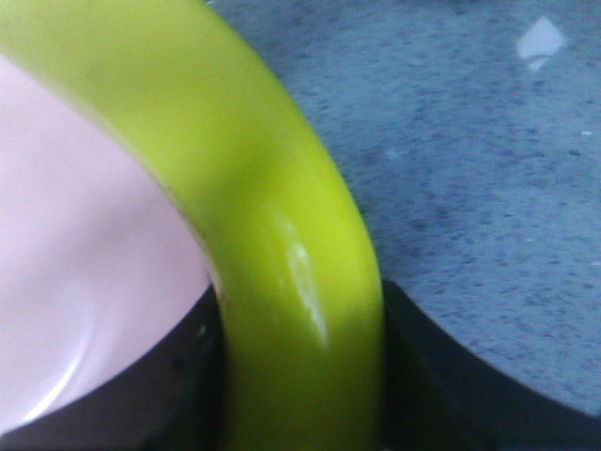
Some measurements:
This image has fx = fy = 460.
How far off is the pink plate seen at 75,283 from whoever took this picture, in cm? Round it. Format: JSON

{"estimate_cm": 17}

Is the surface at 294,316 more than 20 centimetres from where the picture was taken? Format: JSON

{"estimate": false}

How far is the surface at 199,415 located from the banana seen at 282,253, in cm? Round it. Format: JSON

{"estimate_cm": 3}

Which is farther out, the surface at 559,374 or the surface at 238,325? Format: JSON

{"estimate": "surface at 559,374"}

